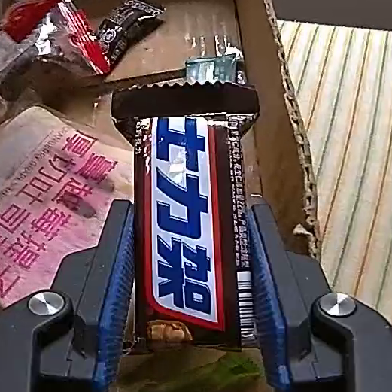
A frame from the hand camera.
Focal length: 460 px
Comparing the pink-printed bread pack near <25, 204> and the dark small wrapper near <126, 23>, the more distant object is the dark small wrapper.
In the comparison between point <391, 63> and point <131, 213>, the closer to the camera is point <131, 213>.
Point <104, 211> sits 15.4 cm from the camera.
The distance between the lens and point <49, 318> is 7.6 cm.
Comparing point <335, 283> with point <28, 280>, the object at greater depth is point <335, 283>.
